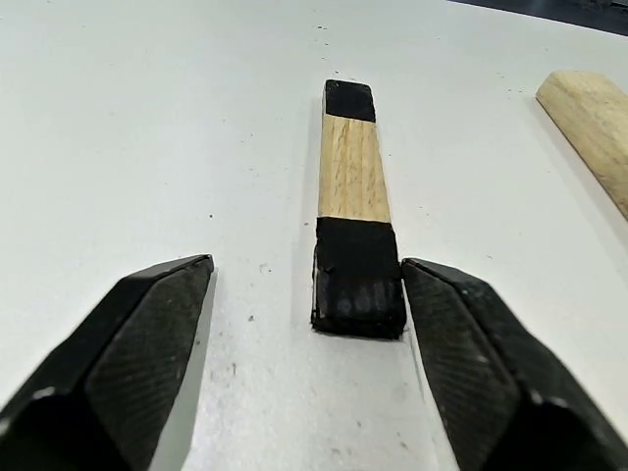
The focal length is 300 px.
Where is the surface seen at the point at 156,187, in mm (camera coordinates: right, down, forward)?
(-58, -24, 109)

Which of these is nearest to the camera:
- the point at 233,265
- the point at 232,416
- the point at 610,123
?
the point at 232,416

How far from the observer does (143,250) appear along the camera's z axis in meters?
0.097

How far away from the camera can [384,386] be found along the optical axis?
0.081 meters

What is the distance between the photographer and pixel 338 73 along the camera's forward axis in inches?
6.69

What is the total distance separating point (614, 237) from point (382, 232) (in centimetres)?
10.4

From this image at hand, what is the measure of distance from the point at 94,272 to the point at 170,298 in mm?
36

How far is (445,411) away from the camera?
0.244ft

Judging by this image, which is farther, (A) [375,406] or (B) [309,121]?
(B) [309,121]

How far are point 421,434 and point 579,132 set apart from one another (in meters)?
0.173

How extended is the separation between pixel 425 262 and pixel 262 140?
0.085m

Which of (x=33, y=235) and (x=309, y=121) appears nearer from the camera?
(x=33, y=235)

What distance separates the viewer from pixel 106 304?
6.3cm

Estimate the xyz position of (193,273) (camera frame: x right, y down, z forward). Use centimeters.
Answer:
(-3.5, 0.6, 8.5)

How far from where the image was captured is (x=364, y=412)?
0.077 m

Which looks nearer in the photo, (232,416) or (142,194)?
(232,416)

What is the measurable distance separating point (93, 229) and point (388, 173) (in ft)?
0.370

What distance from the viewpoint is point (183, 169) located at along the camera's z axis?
0.376 feet

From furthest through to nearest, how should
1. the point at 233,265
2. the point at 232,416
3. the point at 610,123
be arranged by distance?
the point at 610,123 > the point at 233,265 > the point at 232,416

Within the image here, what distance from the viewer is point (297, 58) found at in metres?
0.174

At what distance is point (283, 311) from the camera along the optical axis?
0.301 ft

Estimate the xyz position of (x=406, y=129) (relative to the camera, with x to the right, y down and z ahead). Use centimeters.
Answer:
(4.5, -6.1, 14.7)
